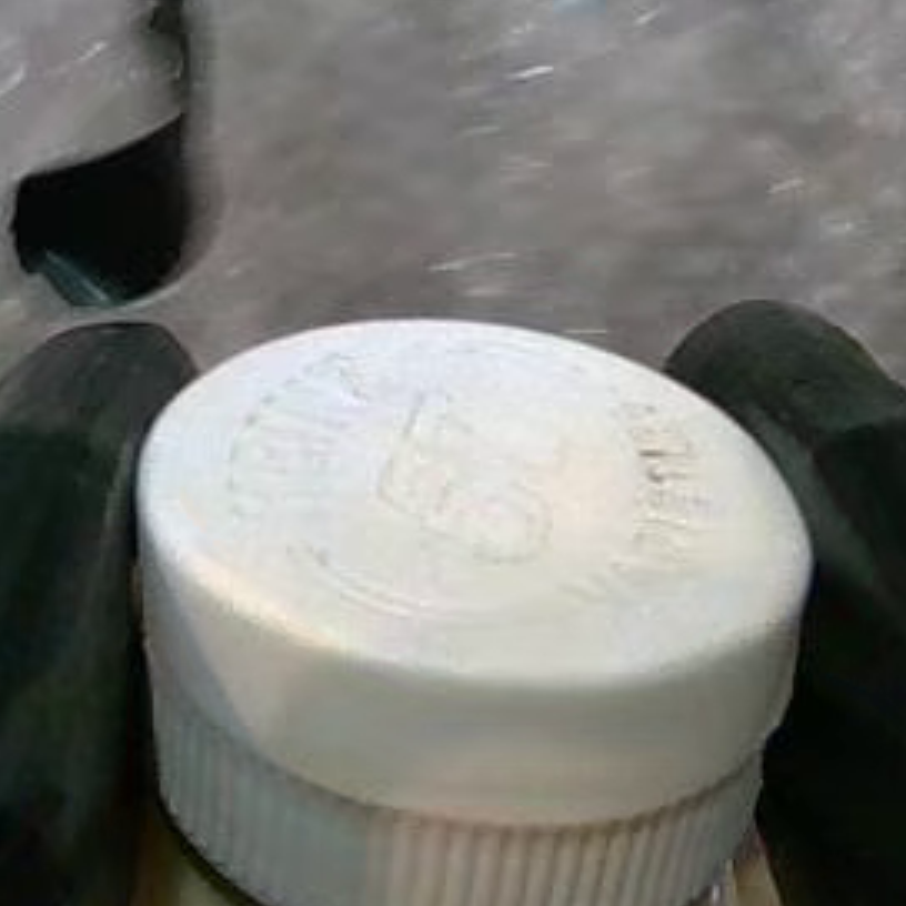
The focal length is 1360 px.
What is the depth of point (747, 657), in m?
0.065
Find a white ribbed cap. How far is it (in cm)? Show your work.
Position in the image: (477, 574)
Opposite edges: (148, 642), (794, 642)
Apparent size = 794 - 148 = 646 px
Physical size ≈ 3.2 cm
Depth = focal length × physical size / apparent size = 1360 × 3.2 / 646 = 6.7 cm
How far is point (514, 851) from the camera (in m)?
0.062
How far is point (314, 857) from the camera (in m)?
0.064
